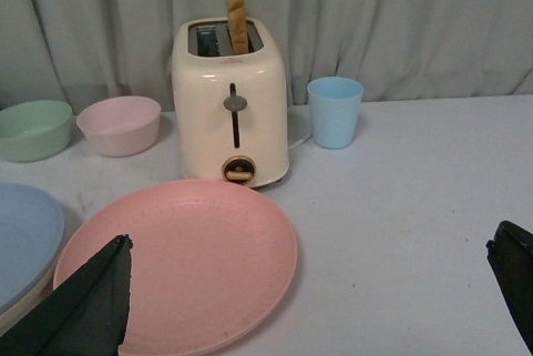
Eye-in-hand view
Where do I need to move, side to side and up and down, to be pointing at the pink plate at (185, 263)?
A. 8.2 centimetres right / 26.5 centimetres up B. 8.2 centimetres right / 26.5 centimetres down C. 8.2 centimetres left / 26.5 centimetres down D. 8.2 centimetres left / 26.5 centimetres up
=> C
